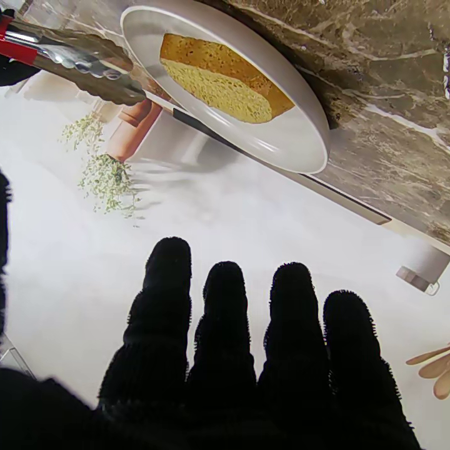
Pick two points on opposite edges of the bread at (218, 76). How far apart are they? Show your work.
True span ≈ 13.4 cm
Edge pixels: (163, 37), (274, 117)
Span in pixels = √((274 - 163)² + (117 - 37)²) = 137 px
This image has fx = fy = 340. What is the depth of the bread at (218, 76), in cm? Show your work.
Distance from the camera = focal length · true span / span in pixels = 340 · 13.4 / 137 = 33.3 cm
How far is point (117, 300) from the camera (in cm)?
70.2
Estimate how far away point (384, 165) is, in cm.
35.4
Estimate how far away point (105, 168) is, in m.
0.795
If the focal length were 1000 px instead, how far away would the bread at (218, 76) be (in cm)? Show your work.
Distance from the camera = focal length · true span / span in pixels = 1000 · 13.4 / 137 = 97.8 cm
